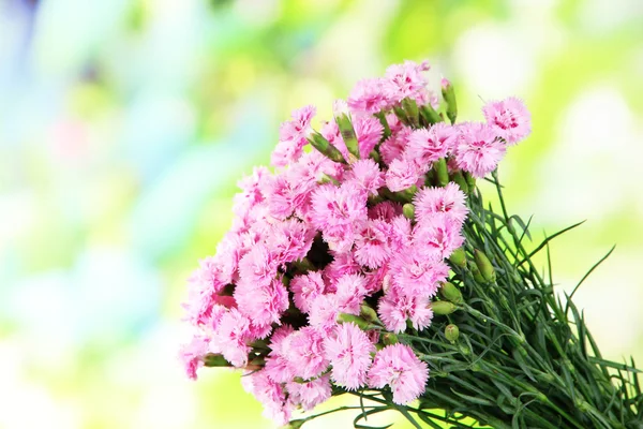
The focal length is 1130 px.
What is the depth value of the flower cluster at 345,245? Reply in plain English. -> Measured from the camera, the flower cluster at 345,245 is 50.5 cm away.
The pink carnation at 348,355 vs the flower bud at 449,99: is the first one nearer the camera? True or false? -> true
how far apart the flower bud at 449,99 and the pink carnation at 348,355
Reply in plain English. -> The segment joining the flower bud at 449,99 and the pink carnation at 348,355 has a length of 15.2 cm.
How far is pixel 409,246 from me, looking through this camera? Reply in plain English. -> Pixel 409,246 has a depth from the camera of 50.4 cm.
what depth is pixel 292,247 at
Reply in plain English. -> Pixel 292,247 is at a depth of 51.7 cm.
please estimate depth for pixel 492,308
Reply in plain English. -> The range from the camera to pixel 492,308 is 53.4 cm.
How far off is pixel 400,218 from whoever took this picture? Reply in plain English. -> The distance between the lens and pixel 400,218 is 50.8 cm.
